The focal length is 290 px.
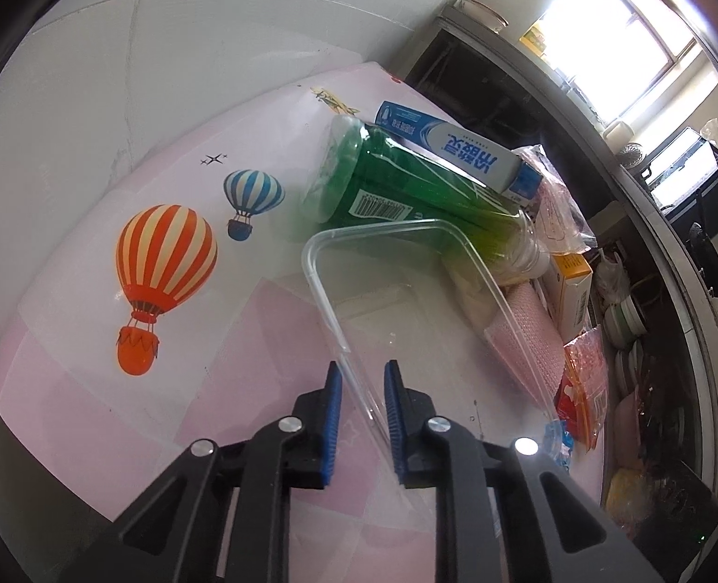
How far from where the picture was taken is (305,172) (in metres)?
0.208

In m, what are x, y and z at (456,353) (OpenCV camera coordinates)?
(0.069, 0.043, 0.191)

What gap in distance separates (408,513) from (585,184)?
1.627 m

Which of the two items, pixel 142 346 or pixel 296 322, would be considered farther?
pixel 296 322

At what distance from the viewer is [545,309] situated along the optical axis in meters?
0.226

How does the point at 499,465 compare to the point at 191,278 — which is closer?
the point at 499,465

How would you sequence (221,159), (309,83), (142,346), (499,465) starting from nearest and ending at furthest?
(499,465) < (142,346) < (221,159) < (309,83)

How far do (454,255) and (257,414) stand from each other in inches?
6.52

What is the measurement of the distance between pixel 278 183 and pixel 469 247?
142 millimetres

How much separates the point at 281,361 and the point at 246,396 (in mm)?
25

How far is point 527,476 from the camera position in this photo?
1.98 inches

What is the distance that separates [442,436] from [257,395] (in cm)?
8.7

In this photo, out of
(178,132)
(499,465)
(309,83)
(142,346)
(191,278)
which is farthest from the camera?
(309,83)

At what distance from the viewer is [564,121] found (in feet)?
2.496

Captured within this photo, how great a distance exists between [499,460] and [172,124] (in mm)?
314

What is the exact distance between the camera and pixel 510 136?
114.7 centimetres

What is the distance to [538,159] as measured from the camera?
0.703 ft

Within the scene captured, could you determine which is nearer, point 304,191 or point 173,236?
point 173,236

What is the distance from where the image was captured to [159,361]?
4.08 inches

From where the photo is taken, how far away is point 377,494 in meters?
0.119

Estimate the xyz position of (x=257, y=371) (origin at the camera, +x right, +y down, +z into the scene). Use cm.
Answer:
(-4.8, 3.7, 12.5)

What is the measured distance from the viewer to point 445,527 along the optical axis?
0.043 metres

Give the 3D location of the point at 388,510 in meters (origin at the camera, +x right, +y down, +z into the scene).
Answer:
(0.015, 0.113, 0.116)
